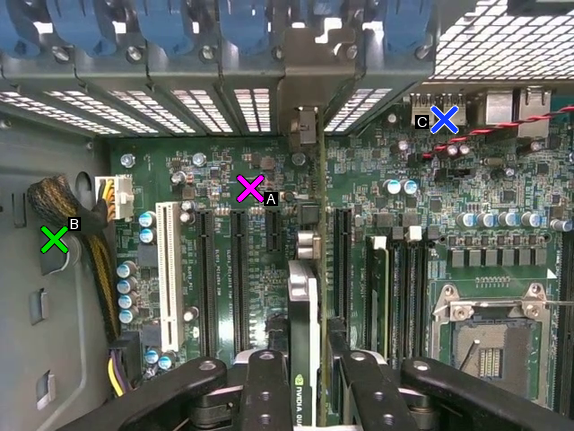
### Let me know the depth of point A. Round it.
It's about 21 centimetres away.

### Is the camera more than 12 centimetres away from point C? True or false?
true

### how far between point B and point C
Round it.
The distance is about 21 centimetres.

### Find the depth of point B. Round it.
16 centimetres.

